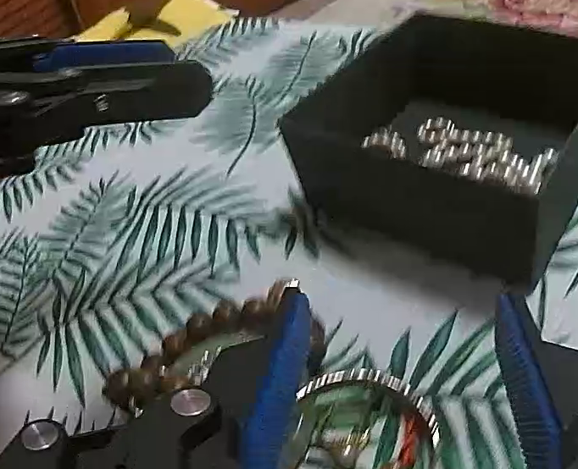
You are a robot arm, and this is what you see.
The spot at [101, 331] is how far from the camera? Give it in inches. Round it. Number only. 10
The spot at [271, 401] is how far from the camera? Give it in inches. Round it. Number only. 4
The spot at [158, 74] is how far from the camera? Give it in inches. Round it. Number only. 6
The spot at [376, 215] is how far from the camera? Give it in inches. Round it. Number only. 9
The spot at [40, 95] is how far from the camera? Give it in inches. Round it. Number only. 5
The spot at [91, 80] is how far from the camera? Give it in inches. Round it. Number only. 6
